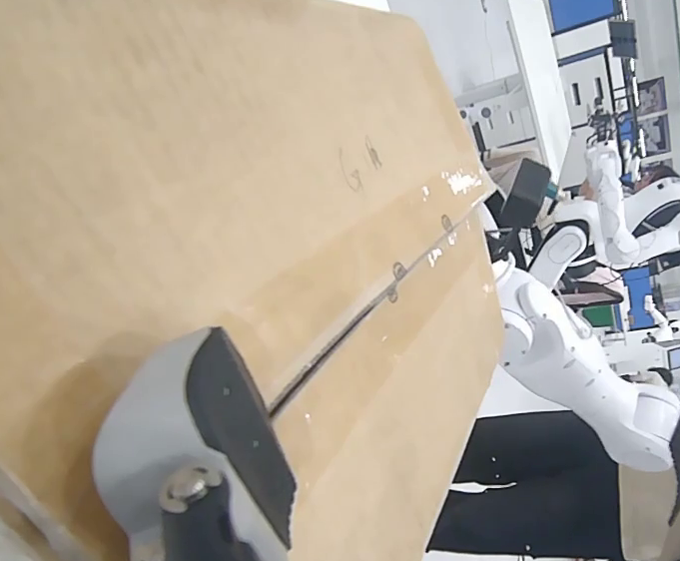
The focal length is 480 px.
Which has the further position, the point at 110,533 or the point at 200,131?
the point at 200,131

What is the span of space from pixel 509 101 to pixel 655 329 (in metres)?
4.060

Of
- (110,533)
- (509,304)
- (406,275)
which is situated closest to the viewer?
(110,533)

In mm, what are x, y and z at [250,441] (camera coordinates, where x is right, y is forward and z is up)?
(-18, 100, -33)

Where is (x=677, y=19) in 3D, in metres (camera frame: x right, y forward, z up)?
(3.793, 5.026, 3.090)

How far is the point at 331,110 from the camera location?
0.659 ft

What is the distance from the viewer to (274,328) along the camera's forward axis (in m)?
0.155

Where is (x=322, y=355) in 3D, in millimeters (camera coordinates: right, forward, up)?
(-6, 171, -26)

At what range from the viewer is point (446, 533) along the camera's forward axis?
1.166m

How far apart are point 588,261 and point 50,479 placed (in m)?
2.163

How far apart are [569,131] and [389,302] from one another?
209.1 centimetres

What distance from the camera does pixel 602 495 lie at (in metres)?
0.940

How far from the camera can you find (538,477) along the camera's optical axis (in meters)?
1.103

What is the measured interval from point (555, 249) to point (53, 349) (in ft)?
6.706

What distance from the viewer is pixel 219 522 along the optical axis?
0.256 ft

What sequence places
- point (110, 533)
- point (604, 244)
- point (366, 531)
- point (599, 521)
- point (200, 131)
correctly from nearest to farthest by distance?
point (110, 533) < point (200, 131) < point (366, 531) < point (599, 521) < point (604, 244)

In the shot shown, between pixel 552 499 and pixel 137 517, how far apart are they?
1.165m

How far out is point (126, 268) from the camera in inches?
4.83

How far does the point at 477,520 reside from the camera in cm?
111.5

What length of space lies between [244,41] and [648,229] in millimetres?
1851

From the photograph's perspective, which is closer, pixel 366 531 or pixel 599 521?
pixel 366 531

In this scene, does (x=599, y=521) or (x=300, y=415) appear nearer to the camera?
(x=300, y=415)

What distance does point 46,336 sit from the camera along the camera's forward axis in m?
0.105
